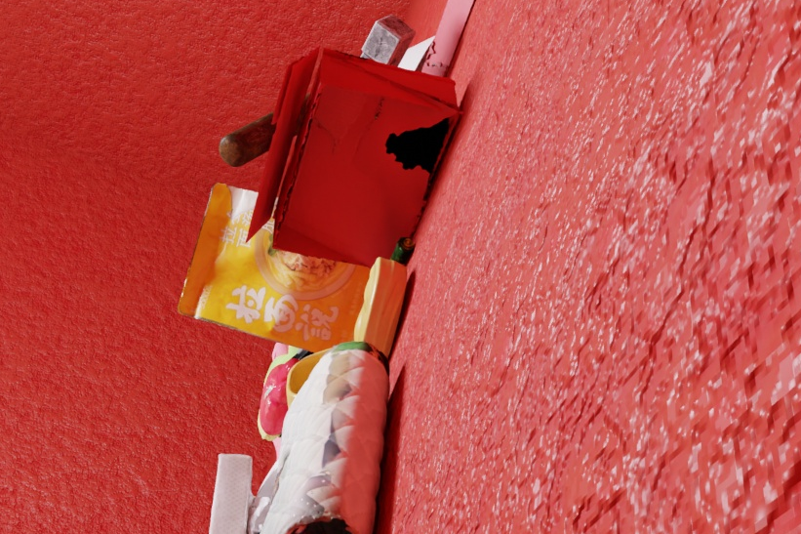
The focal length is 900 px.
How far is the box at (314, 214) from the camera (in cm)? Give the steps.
Edge pixels: (372, 59), (265, 337)
Real span ~ 25.7 cm
Span in pixels = sqrt((372 - 265)**2 + (337 - 59)**2) = 298 px
Depth = focal length * real span / span in pixels = 900 * 25.7 / 298 = 77.6 cm
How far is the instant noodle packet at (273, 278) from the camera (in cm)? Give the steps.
Edge pixels: (194, 248), (364, 298)
Real span ~ 20.6 cm
Span in pixels = sqrt((364 - 194)**2 + (298 - 248)**2) = 177 px
Depth = focal length * real span / span in pixels = 900 * 20.6 / 177 = 104.7 cm
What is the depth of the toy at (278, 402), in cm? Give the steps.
Edge pixels: (285, 355), (266, 440)
Real span ~ 10.5 cm
Span in pixels = sqrt((285 - 266)**2 + (440 - 355)**2) = 87 px
Depth = focal length * real span / span in pixels = 900 * 10.5 / 87 = 108.6 cm
